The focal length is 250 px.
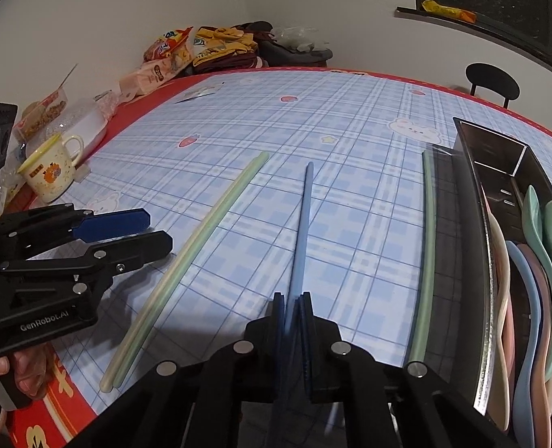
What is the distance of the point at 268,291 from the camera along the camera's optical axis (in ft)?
0.457

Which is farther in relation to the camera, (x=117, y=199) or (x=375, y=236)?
(x=117, y=199)

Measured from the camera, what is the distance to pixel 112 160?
31.6 cm

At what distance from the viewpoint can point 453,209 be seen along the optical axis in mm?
158

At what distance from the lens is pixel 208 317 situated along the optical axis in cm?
13.3

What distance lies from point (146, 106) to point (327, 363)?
638mm

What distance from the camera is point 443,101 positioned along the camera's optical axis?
1.010ft

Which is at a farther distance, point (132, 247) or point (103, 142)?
point (103, 142)

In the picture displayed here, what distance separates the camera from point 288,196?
0.192 m

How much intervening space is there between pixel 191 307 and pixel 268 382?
0.295 ft

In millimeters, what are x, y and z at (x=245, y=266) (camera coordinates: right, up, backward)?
(-19, -27, -154)

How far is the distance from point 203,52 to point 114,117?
0.430m

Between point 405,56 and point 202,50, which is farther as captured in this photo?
point 405,56

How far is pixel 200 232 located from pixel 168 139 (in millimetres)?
205

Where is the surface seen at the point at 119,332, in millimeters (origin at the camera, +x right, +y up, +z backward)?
(-106, -71, -131)

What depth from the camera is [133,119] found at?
1.468 feet

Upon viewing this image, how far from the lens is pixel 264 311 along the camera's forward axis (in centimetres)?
13.2

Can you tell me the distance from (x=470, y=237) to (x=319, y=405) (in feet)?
0.419

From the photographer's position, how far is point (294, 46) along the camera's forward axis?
2.754 ft

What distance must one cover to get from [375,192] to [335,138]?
91mm

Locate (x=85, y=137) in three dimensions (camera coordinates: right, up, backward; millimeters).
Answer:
(-352, 162, -339)

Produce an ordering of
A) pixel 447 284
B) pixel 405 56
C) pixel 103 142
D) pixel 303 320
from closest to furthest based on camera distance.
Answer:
pixel 303 320 → pixel 447 284 → pixel 103 142 → pixel 405 56

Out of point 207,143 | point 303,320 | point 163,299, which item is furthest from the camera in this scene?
point 207,143
